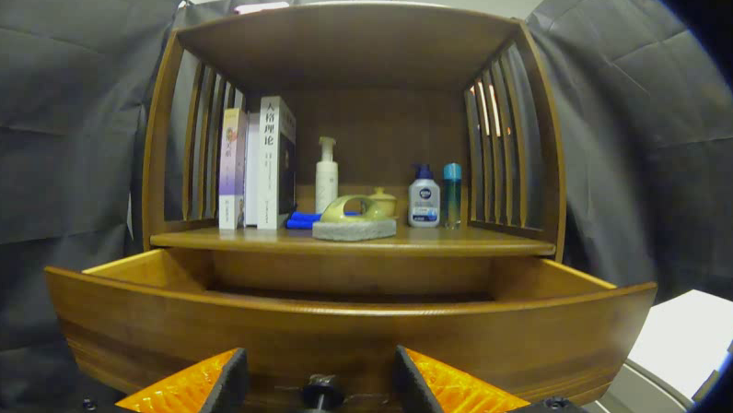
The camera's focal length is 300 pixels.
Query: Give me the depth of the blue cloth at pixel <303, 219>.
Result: approx. 0.503 metres
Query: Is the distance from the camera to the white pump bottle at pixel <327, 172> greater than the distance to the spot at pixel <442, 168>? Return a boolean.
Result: false
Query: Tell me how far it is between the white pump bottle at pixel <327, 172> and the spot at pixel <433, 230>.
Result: approx. 0.232 metres
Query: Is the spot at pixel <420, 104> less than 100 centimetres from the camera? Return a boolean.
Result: true
